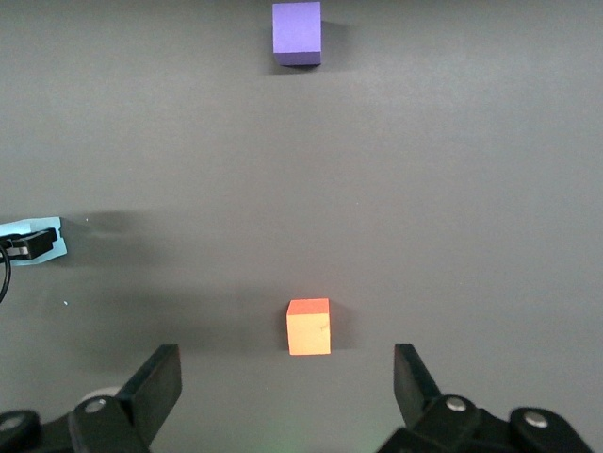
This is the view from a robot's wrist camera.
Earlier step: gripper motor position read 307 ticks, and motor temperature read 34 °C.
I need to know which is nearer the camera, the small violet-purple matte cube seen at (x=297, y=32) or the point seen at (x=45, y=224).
The small violet-purple matte cube
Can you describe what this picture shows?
An orange cube and a purple cube sit on a plain grey surface, with black gripper fingers at the bottom and a light blue and black object at the left edge.
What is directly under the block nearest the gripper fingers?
The grey surface
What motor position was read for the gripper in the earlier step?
The gripper motor position was 307 ticks.
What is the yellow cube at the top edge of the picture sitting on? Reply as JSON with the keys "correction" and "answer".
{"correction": "The cube at the top edge is purple, not yellow.", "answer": "a grey surface"}
